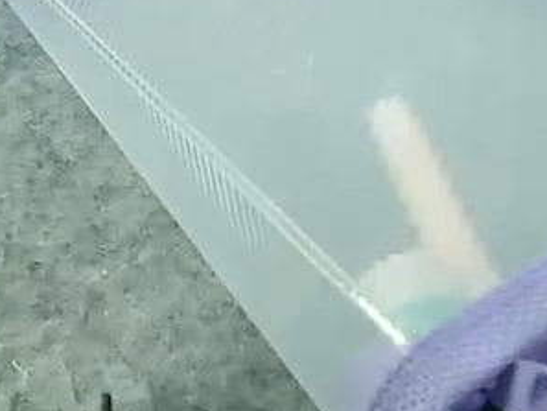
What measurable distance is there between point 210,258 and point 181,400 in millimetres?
42

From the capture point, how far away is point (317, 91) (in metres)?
0.224

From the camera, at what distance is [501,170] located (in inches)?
8.10

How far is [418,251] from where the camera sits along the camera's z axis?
20.3cm

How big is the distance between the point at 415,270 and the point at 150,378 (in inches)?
2.66

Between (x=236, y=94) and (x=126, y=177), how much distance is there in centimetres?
3.7

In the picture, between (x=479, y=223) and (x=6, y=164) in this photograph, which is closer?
(x=479, y=223)

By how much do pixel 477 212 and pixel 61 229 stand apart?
0.104 metres

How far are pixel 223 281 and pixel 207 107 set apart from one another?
47 millimetres

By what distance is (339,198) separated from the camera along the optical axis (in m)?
0.212

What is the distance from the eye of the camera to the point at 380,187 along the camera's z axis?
0.213 meters

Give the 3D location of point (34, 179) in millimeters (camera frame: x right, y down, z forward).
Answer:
(-65, -7, 224)

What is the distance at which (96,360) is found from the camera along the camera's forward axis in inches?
7.63

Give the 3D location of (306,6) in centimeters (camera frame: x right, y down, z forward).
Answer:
(0.9, -5.5, 24.0)

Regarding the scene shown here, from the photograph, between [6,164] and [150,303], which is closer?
[150,303]

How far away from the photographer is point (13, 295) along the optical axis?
203mm

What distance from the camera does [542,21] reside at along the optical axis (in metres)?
0.231

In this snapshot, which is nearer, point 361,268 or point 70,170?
point 361,268

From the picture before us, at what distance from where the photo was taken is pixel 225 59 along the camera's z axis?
0.748ft

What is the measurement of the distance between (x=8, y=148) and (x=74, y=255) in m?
0.042

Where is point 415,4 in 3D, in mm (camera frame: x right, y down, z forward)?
(38, -54, 239)
